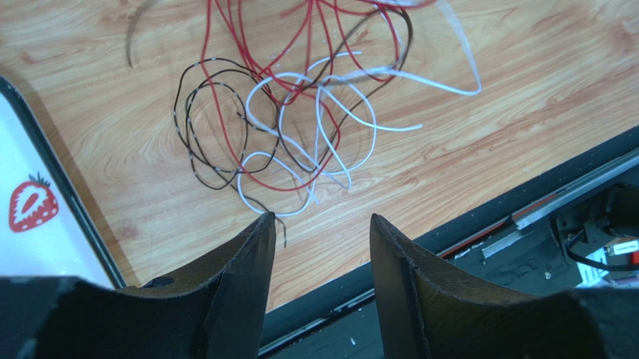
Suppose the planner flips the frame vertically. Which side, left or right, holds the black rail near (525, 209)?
Right.
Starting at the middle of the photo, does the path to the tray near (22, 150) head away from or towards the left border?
Towards.
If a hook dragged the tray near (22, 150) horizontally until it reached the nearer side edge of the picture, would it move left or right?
Left.
